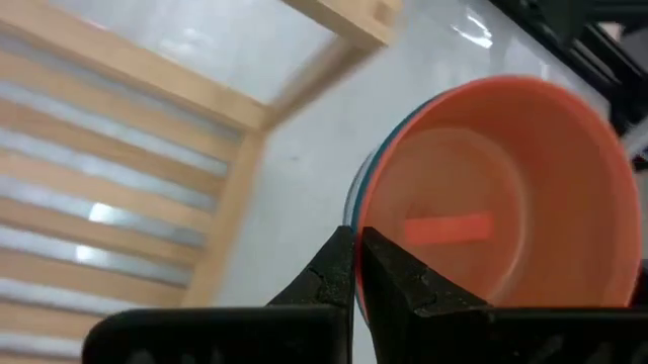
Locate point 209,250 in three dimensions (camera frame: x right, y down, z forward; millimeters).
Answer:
(-83, 46, 229)

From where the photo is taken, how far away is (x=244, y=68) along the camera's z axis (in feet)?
0.832

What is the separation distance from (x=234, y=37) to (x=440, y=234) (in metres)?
0.211

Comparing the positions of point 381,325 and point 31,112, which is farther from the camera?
point 31,112

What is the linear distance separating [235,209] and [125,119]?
3.67 inches

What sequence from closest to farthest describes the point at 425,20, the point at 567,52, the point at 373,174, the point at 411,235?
the point at 373,174
the point at 411,235
the point at 425,20
the point at 567,52

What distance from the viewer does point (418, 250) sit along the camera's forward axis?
0.472 ft

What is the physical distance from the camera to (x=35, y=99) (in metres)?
0.193

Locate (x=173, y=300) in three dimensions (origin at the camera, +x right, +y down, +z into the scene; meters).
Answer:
(-0.103, 0.078, 0.218)

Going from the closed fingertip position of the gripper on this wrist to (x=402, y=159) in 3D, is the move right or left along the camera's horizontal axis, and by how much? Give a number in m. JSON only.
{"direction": "right", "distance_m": 0.021}

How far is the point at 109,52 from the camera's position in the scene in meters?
0.190

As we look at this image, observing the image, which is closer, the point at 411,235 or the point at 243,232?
the point at 411,235

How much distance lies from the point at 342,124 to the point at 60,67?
0.659 feet

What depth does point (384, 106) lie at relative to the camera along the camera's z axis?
1.025ft

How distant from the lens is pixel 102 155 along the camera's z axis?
0.207 metres

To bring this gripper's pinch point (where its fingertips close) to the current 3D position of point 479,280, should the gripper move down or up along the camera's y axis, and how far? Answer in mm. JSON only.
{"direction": "down", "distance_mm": 26}

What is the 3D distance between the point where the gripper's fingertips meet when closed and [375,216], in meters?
0.025

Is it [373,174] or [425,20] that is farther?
[425,20]

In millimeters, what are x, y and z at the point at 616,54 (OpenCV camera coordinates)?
(445, -202, 499)

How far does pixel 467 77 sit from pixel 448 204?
0.903 feet

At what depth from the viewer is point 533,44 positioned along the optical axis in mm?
428

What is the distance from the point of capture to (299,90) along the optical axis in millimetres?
176

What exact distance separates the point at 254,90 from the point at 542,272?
0.221 meters

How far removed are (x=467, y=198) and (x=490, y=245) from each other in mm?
26

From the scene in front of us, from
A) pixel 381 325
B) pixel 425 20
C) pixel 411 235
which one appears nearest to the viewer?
pixel 381 325

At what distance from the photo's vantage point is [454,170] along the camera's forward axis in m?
0.146

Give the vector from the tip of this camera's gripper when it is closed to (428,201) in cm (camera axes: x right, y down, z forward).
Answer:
(3.5, -1.2, 3.5)
